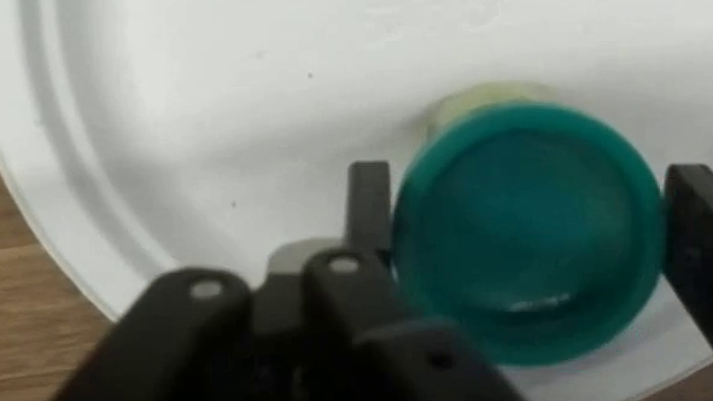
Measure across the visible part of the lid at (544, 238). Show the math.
Actual span: about 5.1 cm
Opposite edges: (420, 153), (642, 305)
Span in pixels = sqrt((642 - 420)^2 + (305 - 153)^2) = 269 px
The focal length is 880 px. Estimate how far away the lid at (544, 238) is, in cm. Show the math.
Distance from the camera = focal length * actual span / span in pixels = 880 * 5.1 / 269 = 16.7 cm
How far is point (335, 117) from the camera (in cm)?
22.4
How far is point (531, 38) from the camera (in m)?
0.22
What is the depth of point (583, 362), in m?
0.22
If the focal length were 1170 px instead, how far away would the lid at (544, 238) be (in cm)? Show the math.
Distance from the camera = focal length * actual span / span in pixels = 1170 * 5.1 / 269 = 22.2 cm
